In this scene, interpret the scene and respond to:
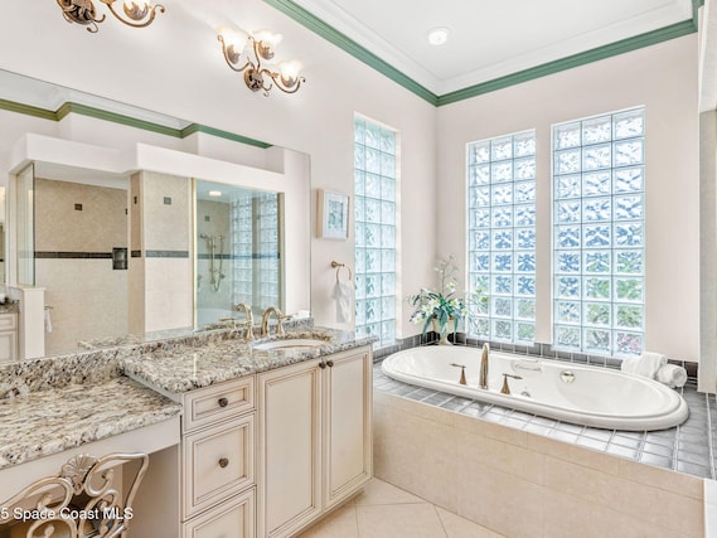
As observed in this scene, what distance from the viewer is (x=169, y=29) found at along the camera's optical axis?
1.86 meters

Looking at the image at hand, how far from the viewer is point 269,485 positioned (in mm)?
1602

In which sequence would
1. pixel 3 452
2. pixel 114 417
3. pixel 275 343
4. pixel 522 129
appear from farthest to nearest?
pixel 522 129, pixel 275 343, pixel 114 417, pixel 3 452

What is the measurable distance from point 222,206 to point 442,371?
6.73 feet

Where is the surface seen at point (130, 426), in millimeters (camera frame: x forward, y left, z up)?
(1194, 681, -471)

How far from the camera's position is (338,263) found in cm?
267

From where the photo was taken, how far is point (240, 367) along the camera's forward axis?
1.52 meters

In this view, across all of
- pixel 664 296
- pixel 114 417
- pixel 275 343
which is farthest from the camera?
pixel 664 296

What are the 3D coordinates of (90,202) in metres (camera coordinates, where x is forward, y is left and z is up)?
(1.60, 1.07, 0.27)

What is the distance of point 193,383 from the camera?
4.41 ft

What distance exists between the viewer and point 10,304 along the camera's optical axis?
4.73ft

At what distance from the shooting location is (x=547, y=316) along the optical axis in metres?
2.98

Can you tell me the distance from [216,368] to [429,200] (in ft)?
8.27

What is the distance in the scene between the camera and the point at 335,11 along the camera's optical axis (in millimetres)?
2525

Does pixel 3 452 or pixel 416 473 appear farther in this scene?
pixel 416 473

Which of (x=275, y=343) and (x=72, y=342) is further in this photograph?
(x=275, y=343)

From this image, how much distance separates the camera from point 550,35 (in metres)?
2.75

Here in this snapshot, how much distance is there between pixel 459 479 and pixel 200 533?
123 cm

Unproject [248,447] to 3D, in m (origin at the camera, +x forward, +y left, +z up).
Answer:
(1.52, 0.42, -0.68)

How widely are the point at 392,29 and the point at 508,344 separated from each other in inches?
98.4

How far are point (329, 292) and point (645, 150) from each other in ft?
7.52

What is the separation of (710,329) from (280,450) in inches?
96.3

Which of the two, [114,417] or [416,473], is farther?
[416,473]
